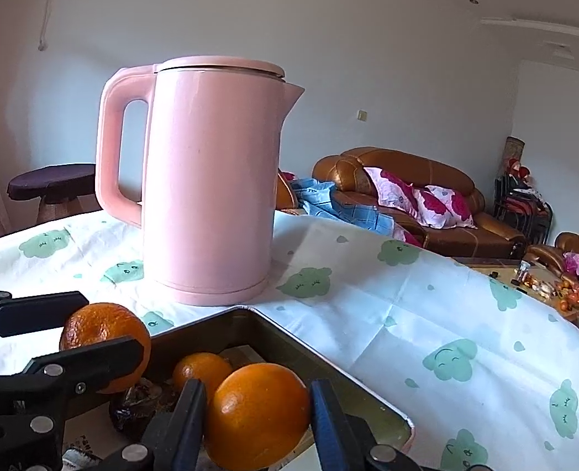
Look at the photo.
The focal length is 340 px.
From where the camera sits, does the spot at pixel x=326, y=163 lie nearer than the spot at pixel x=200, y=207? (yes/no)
No.

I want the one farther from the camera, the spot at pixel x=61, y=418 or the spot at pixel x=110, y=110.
The spot at pixel x=110, y=110.

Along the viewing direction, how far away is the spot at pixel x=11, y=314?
4.5 in.

